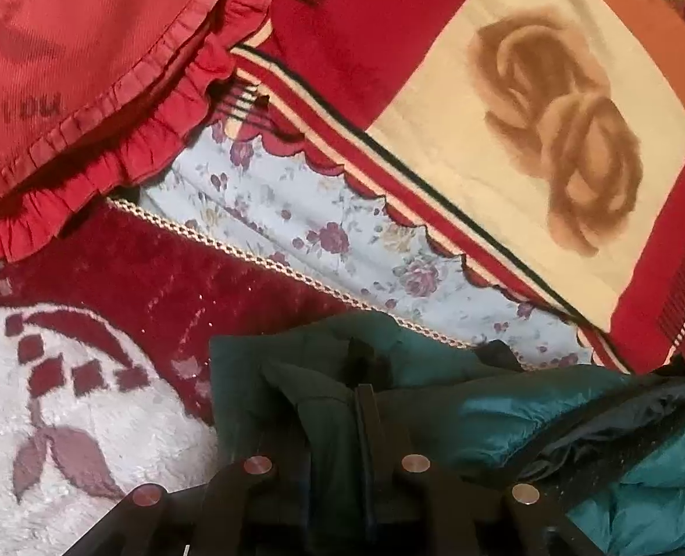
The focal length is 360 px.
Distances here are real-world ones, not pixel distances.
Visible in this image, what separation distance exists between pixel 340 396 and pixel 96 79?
0.25 metres

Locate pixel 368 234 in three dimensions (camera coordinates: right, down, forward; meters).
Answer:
(0.019, -0.032, 0.265)

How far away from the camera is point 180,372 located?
19.9 centimetres

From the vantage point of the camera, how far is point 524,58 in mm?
222

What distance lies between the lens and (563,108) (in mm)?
233

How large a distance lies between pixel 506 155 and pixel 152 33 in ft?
0.91

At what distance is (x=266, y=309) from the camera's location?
0.25 metres

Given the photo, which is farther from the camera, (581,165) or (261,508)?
(581,165)

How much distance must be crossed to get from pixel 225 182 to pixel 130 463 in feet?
0.67

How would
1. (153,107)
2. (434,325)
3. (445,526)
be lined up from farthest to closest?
(434,325) > (153,107) > (445,526)

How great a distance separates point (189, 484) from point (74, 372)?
10.3 cm

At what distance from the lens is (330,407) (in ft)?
0.34

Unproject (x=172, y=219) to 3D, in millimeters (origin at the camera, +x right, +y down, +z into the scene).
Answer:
(-134, -49, 262)

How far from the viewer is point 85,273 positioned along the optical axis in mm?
213

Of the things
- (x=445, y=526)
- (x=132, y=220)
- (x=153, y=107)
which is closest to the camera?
(x=445, y=526)

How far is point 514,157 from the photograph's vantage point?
0.25 metres

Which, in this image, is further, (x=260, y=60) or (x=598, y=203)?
(x=598, y=203)

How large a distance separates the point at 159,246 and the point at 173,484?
0.17 meters

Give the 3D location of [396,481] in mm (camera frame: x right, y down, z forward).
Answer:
(13, 46, 72)

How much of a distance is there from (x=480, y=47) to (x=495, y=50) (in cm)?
1.3

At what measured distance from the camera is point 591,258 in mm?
259

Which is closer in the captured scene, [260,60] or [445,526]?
[445,526]

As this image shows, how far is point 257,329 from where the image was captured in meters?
0.24
